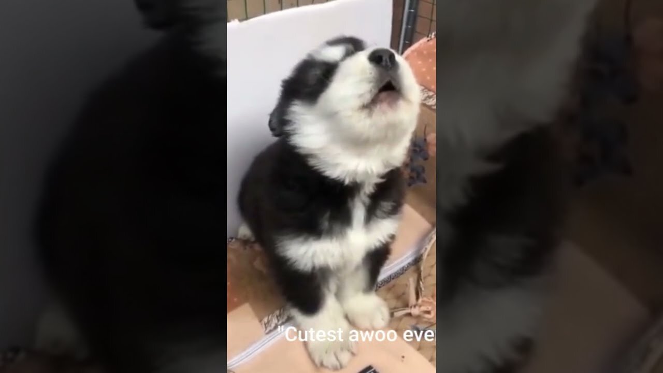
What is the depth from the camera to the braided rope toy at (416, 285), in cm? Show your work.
Opposite edges: (434, 229), (424, 318)
True size across the view ≈ 7.5 cm
Size in the image = √((434 − 424)² + (318 − 229)²) = 90 px
Focal length ≈ 590 px
Depth = focal length × true size ÷ size in the image = 590 × 7.5 ÷ 90 = 49.2 cm
